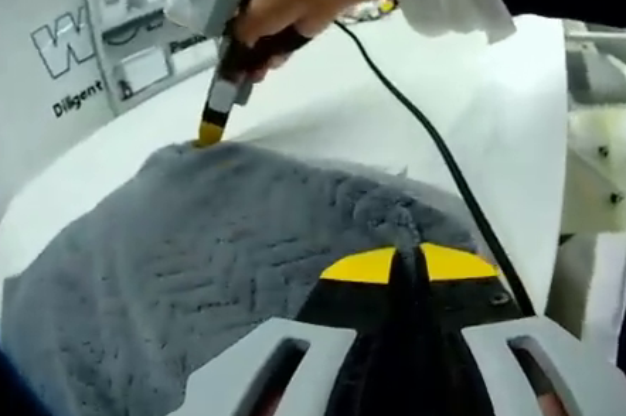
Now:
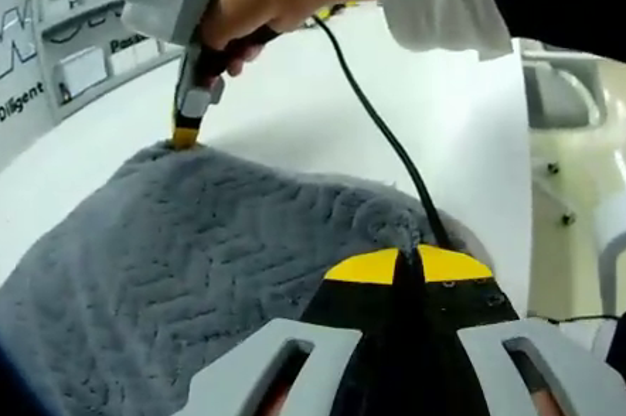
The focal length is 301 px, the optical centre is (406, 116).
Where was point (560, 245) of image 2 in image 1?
[607, 224]
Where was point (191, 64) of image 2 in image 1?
moved
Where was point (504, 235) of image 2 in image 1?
[549, 114]
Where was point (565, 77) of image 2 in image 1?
[610, 59]
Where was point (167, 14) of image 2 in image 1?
moved
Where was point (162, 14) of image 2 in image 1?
moved
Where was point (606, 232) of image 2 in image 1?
out of view
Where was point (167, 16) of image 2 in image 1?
moved
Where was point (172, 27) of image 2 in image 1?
moved
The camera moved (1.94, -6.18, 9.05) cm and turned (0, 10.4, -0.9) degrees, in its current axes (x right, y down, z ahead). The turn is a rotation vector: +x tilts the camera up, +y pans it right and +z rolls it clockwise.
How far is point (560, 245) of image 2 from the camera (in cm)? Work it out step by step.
In image 1: (607, 224)
Lens distortion: too large to triangulate
Depth ≈ 88.1 cm
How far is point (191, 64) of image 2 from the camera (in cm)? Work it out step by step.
In image 1: it moved, so can't triangulate
Depth ≈ 19.5 cm
